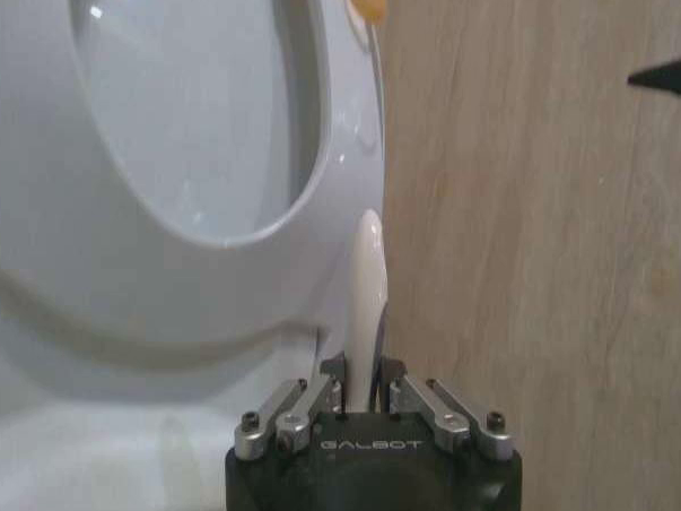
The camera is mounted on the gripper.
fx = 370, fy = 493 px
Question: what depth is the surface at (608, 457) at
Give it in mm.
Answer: 480 mm

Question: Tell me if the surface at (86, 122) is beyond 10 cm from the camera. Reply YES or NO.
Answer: YES

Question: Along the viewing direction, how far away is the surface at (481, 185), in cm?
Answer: 66 cm

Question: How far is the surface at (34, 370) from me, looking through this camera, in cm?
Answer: 24 cm

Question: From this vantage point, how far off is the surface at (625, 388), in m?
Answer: 0.48 m

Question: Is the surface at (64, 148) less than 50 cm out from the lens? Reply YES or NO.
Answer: YES

